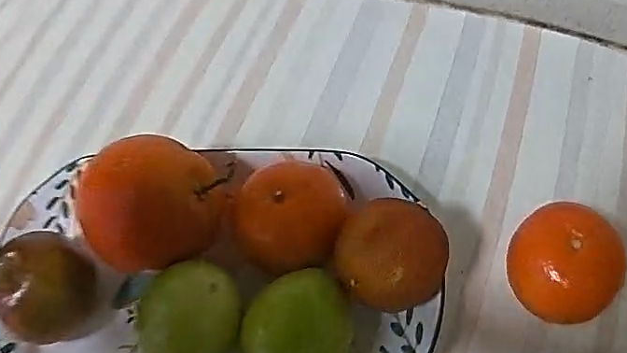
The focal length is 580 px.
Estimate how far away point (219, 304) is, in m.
0.272
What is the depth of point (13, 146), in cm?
40.6
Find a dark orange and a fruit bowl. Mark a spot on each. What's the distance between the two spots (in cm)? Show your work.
Dark orange: at (151, 200), depth ≈ 27.5 cm
Fruit bowl: at (395, 347), depth ≈ 29.0 cm
Gap across the image ≈ 14.2 cm
Depth gap = 29.0 - 27.5 = 1.5 cm
Distance = √(gap across the image² + depth gap²) = √(14.2² + 1.5²) = 14.3 cm
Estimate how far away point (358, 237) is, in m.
0.266
